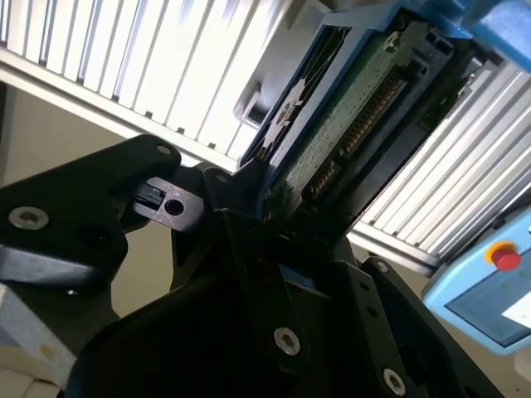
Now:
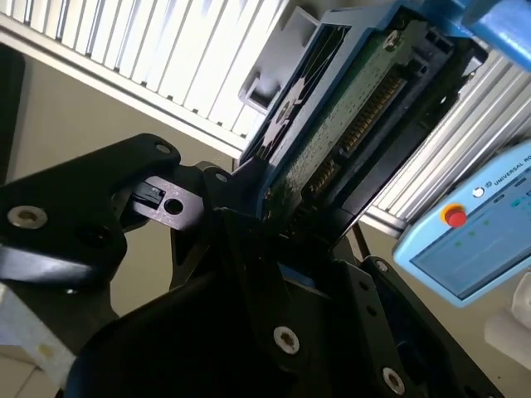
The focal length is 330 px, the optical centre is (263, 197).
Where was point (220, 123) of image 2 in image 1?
[212, 145]
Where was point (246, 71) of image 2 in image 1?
[243, 83]
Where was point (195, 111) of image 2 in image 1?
[180, 131]
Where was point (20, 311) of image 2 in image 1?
on the gripper
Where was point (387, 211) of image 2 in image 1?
[416, 246]
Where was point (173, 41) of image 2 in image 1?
[150, 45]
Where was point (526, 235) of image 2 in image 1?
out of view
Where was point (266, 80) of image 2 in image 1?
[269, 92]
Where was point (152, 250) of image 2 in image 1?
[151, 262]
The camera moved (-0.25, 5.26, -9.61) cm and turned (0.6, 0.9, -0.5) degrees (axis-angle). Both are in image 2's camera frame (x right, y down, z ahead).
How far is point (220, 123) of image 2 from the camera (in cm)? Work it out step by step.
In image 1: (212, 145)
Lens distortion: small
With the camera's turn undone = (212, 145) rotated by (-0.6, -0.9, 0.5) degrees = (207, 148)
Parallax in y = 148 - 123 = 25 px
Pixels from centre = 148 - 197 = -49 px
Depth = (focal length * move down - pixels from centre * move ahead) / parallax = (330 * 5.26 - (-49) * (-9.61)) / 25 = (1735.8 - 470.89) / 25 = 1264.91 / 25 = 50.6 cm
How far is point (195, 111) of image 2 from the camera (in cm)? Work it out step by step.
In image 1: (180, 131)
Lens distortion: small
With the camera's turn undone = (180, 131) rotated by (-0.6, -0.9, 0.5) degrees = (175, 134)
Parallax in y = 134 - 111 = 23 px
Pixels from centre = 134 - 197 = -63 px
Depth = (focal length * move down - pixels from centre * move ahead) / parallax = (330 * 5.26 - (-63) * (-9.61)) / 23 = (1735.8 - 605.43) / 23 = 1130.37 / 23 = 49.1 cm
